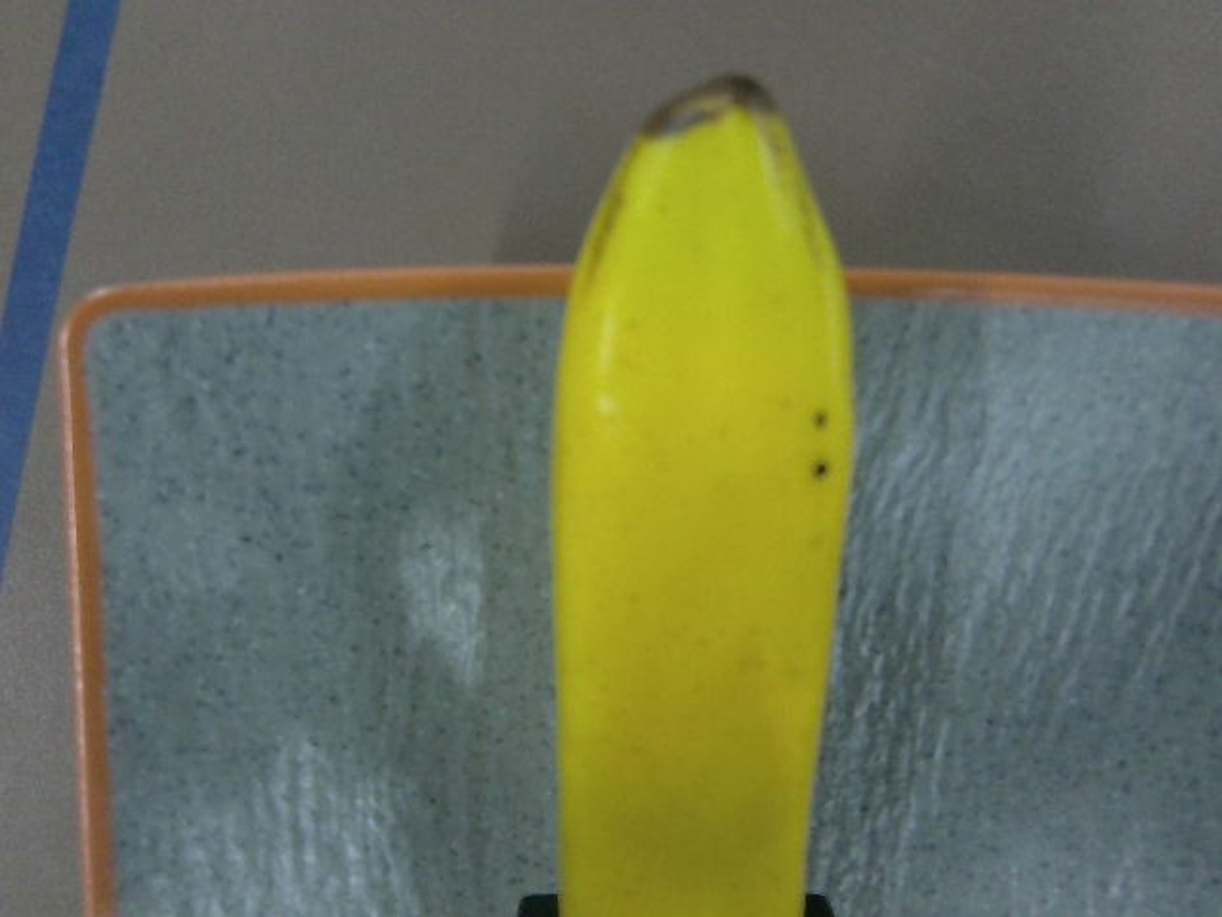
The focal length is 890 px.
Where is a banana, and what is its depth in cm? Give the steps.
Position in the image: (701, 447)
Endpoints: (552, 496), (846, 496)
Size in the image = 846 - 552 = 294 px
True size ≈ 3.9 cm
Depth = focal length · true size / size in the image = 890 · 3.9 / 294 = 11.8 cm
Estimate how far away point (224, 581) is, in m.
0.129
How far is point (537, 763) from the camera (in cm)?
14.3
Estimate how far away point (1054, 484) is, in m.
0.134
